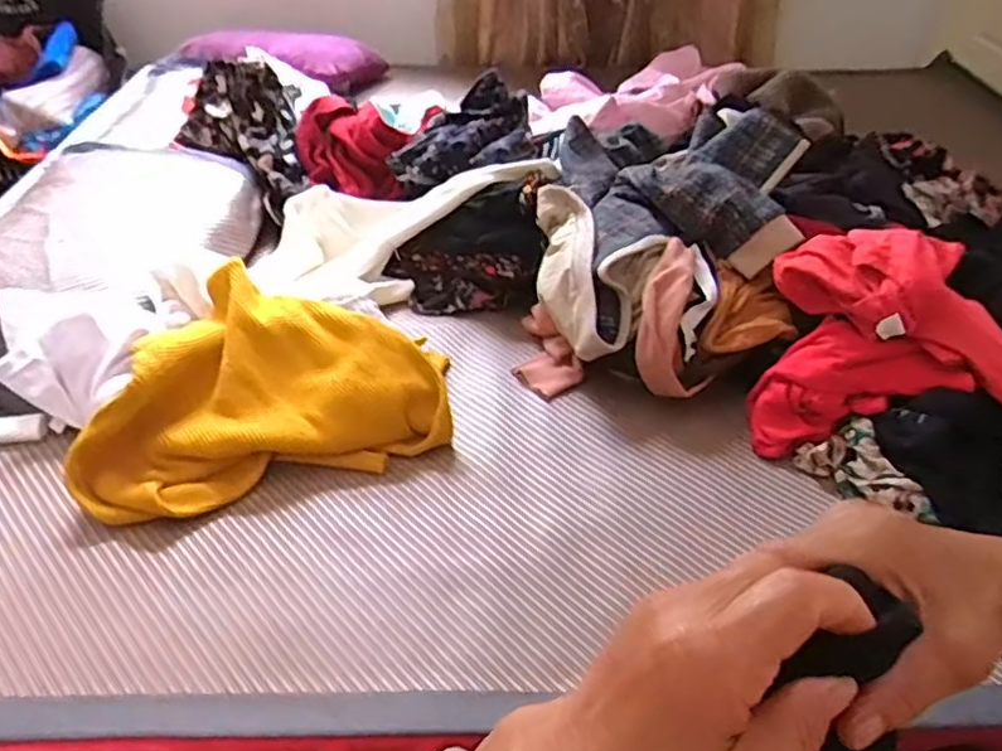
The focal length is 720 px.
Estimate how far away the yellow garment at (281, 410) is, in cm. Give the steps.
Endpoints: (66, 456), (449, 364)
Real size ≈ 47.2 cm
Apparent size = √((449 - 66)² + (456 - 364)²) = 394 px
Distance from the camera = focal length · real size / apparent size = 720 · 47.2 / 394 = 86.3 cm
